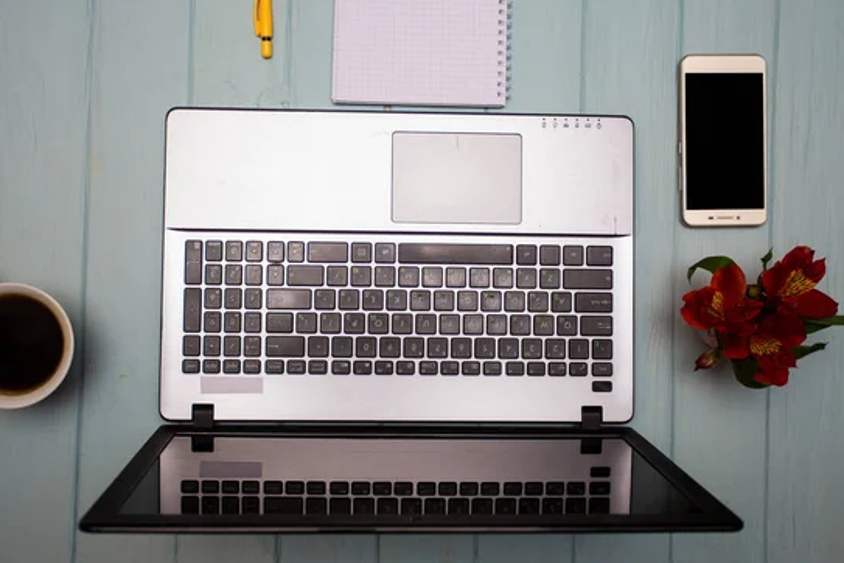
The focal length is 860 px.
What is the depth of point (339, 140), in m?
0.685
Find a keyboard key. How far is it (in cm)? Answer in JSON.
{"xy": [456, 254], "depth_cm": 68.3}
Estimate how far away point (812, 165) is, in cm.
71.0
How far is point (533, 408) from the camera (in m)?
0.677
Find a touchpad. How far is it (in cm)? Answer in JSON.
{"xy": [457, 178], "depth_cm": 68.9}
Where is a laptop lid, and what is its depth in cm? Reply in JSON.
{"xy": [401, 482], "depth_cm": 60.2}
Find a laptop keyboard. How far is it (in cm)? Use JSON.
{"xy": [395, 308], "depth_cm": 68.1}
